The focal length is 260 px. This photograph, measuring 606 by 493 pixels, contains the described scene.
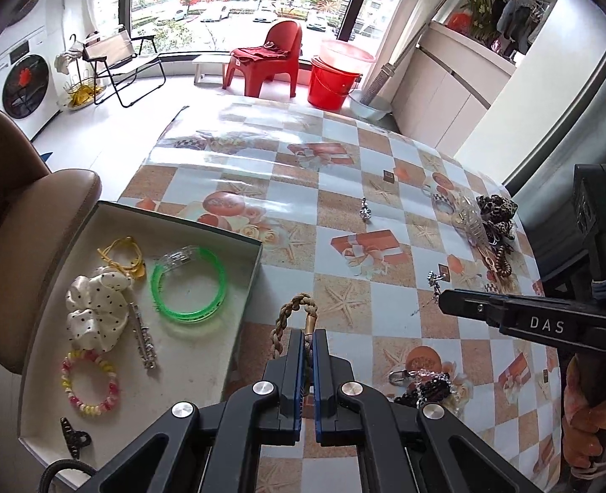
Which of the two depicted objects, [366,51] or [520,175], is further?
[366,51]

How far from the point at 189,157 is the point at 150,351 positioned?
268 mm

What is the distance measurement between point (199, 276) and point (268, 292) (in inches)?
2.85

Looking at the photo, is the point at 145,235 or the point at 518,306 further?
the point at 145,235

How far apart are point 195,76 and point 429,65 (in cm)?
159.0

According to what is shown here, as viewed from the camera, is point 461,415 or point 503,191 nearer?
point 461,415

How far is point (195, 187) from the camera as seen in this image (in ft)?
1.025

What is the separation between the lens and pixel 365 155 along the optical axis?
416 millimetres

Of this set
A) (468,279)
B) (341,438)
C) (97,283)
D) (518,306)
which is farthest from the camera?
(468,279)

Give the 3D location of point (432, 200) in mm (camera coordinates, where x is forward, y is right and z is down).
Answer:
(405, 222, -84)

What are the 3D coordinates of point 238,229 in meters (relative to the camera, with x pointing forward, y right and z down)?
(0.291, -0.074, -0.020)

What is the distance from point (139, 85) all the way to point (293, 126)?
6.564 feet

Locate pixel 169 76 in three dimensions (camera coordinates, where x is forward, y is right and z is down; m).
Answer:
(1.606, -1.100, -1.435)

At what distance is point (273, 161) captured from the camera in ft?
1.192

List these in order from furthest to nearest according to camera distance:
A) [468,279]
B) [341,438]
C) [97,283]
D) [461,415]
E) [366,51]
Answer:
[366,51] → [468,279] → [461,415] → [97,283] → [341,438]

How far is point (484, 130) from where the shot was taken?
0.645m

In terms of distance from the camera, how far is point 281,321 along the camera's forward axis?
15.5cm

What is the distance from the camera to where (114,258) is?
0.232 meters

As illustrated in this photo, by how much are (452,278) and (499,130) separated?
0.620 meters

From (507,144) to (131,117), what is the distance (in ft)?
6.265

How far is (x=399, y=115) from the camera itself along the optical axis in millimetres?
1541

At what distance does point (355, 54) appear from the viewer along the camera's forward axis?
1.358 m

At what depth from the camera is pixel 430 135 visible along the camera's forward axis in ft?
3.825
